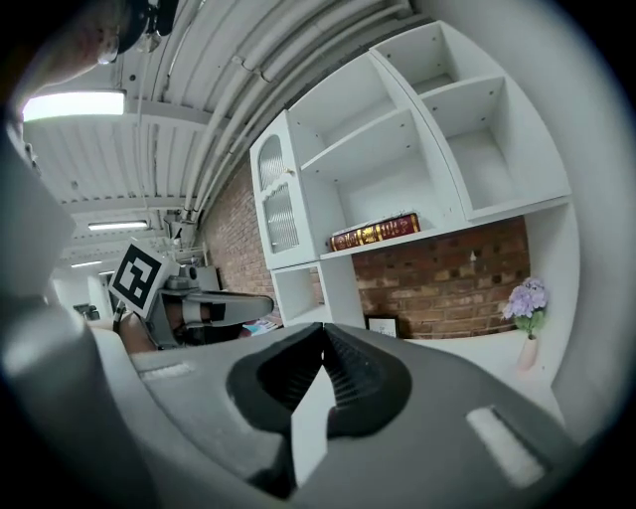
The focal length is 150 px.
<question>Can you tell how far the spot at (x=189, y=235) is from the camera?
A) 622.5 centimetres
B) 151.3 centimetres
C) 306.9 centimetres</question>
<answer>C</answer>
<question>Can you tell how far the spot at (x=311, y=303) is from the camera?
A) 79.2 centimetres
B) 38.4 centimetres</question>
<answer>A</answer>
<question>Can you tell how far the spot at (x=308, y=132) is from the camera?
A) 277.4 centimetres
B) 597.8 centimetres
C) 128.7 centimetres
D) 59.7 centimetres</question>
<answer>D</answer>
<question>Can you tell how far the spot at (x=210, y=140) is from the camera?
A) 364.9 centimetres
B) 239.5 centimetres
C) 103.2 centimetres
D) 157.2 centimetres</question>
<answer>C</answer>
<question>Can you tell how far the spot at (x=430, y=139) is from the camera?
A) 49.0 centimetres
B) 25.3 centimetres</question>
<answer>B</answer>
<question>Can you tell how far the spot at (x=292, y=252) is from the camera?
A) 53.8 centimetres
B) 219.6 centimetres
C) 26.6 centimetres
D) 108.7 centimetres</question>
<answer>A</answer>
